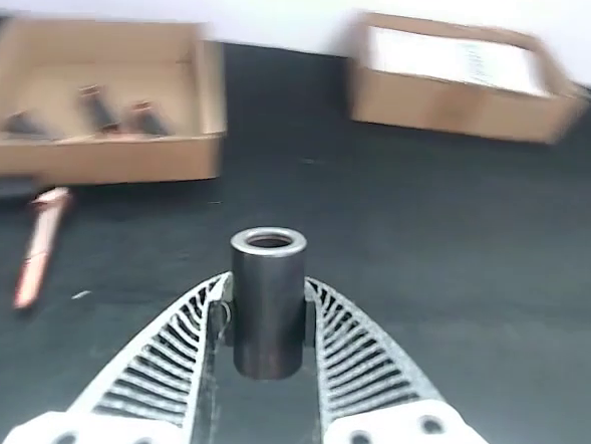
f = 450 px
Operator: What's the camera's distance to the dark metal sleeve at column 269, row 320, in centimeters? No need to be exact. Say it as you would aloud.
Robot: Twelve centimetres
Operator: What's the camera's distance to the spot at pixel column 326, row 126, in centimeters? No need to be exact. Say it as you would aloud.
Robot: Forty centimetres
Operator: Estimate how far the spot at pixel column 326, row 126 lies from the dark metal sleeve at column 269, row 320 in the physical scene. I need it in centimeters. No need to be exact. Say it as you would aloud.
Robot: Thirty-one centimetres
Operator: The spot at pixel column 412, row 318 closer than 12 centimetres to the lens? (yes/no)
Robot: No
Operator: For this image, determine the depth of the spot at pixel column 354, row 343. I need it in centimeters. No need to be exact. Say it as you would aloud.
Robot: Ten centimetres
